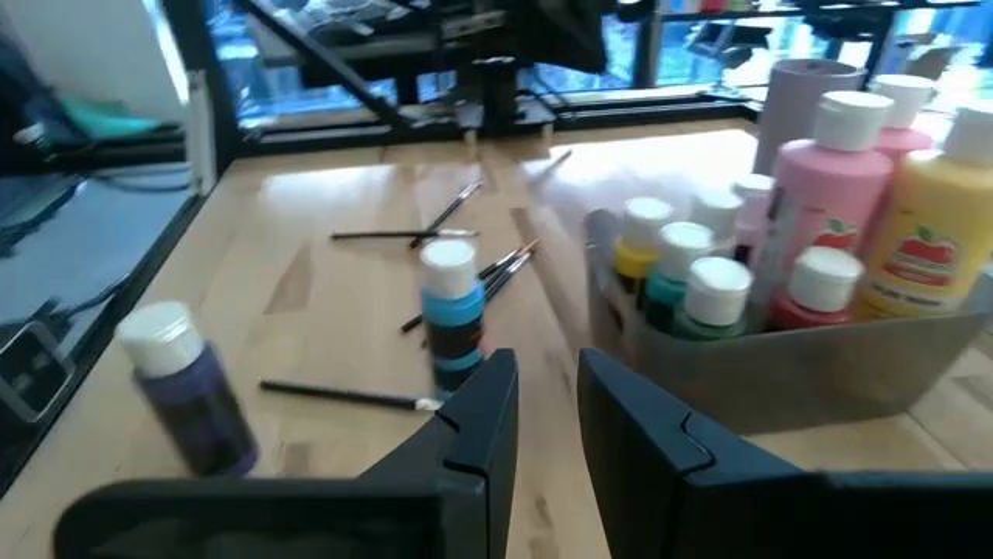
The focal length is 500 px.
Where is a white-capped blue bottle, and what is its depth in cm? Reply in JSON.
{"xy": [453, 300], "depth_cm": 25.9}
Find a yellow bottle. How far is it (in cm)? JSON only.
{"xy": [928, 255], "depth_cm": 24.1}
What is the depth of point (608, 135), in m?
0.699
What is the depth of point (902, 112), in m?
0.265
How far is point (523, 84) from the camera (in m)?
0.701
